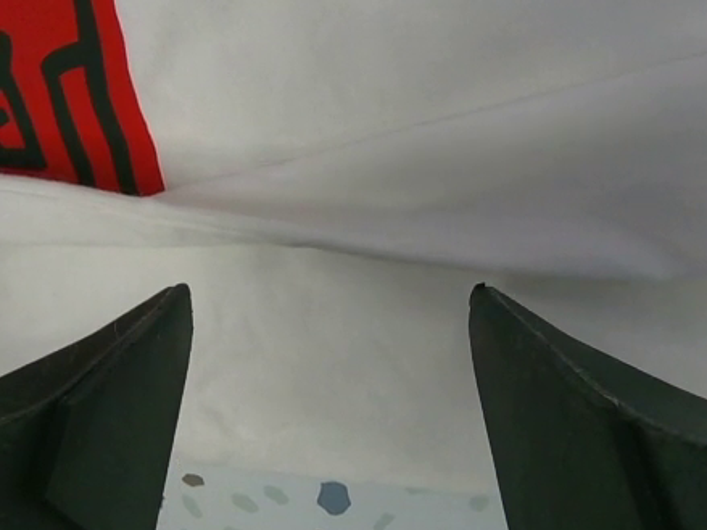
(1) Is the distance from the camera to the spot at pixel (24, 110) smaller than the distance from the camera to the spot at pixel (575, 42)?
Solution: No
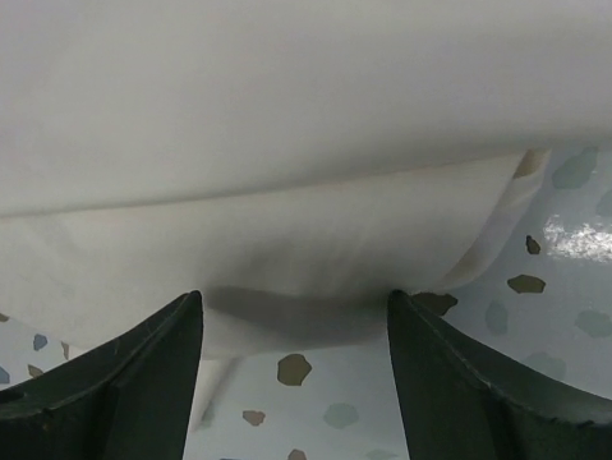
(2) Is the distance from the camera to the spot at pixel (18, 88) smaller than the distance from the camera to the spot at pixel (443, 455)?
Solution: No
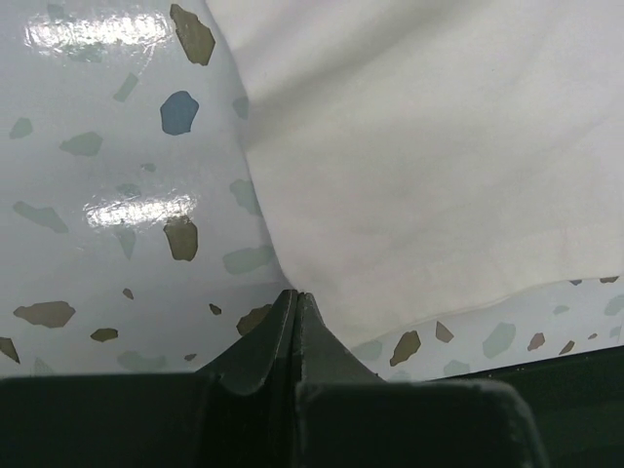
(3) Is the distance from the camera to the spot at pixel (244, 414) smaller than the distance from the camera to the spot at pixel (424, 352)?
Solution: Yes
